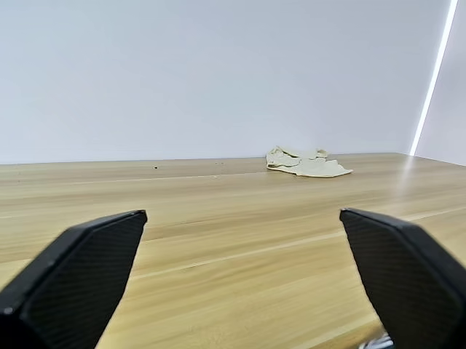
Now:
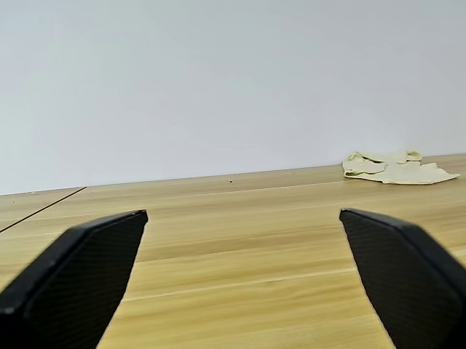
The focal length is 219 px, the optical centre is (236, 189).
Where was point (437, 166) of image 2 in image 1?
[338, 163]
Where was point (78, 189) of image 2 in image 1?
out of view
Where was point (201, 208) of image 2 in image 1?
[117, 196]
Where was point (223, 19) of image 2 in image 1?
out of view
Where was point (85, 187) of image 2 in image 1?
out of view
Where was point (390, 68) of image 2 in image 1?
[307, 73]
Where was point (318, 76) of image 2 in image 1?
[247, 69]
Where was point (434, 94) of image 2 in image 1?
[339, 101]
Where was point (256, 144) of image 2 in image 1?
[185, 130]
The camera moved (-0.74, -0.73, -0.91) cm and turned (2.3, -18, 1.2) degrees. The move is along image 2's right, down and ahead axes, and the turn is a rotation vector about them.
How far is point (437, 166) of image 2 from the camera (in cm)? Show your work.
In image 1: (338, 163)
Lens distortion: small
Without the rotation = (338, 163) rotated by (-2.3, 18, -1.2) degrees = (438, 163)
Disparity in y = 163 - 166 = -3 px, too small to triangulate
Estimated depth ≈ 59.2 cm
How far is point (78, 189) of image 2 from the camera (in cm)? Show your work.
In image 1: out of view, so can't triangulate
Estimated depth ≈ 61.0 cm
